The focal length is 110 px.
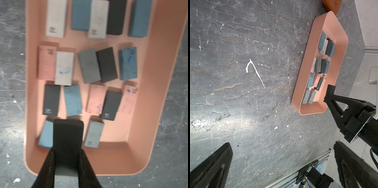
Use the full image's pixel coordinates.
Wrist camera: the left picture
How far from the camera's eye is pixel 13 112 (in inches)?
5.71

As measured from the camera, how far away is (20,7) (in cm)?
12.6

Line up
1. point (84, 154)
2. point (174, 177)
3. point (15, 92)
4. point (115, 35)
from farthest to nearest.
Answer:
point (174, 177) → point (115, 35) → point (15, 92) → point (84, 154)

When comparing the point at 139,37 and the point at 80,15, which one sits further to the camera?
the point at 139,37

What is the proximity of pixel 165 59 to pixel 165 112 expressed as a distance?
0.366 ft

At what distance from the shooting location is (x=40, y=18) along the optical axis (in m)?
0.132

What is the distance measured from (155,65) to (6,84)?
0.225 meters

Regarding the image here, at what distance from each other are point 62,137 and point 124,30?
172mm

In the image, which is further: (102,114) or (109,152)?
(109,152)

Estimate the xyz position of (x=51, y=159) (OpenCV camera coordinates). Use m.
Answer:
(-0.032, 0.046, 0.073)

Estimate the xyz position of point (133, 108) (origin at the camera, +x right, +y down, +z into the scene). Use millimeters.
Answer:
(66, 24, 211)

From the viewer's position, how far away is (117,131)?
0.215 meters

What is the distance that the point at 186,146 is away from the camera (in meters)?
0.281

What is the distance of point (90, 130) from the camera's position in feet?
0.609

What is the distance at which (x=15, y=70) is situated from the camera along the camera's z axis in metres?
0.136

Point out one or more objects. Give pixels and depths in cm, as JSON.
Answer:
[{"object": "dark eraser", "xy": [68, 133], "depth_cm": 8.3}, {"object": "box", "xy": [151, 114], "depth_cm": 18.6}]

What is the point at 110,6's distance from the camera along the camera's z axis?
157 mm

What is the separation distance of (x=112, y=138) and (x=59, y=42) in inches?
7.21
